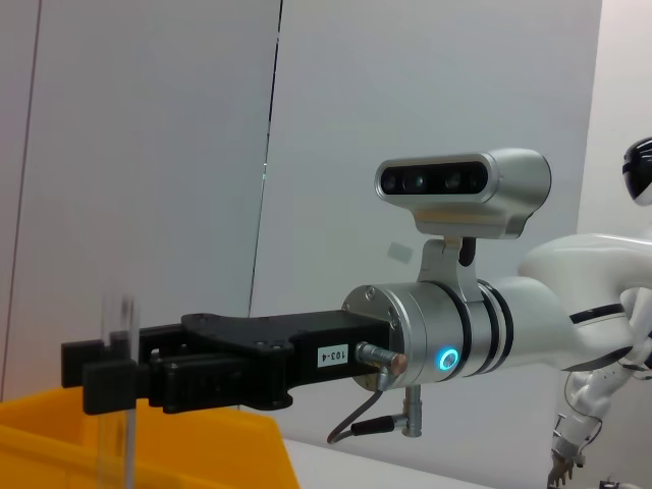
Find the distance between the spot at pixel (395,84) and the camera. Reply in plain English.
Answer:
The camera is 788 mm from the spot at pixel (395,84).
Depth of the spot at pixel (231,160) from the viewer? Reply in plain English.
Answer:
Around 756 mm.
depth of the spot at pixel (366,77)
Reply in plain English.
Answer:
Roughly 798 mm from the viewpoint.
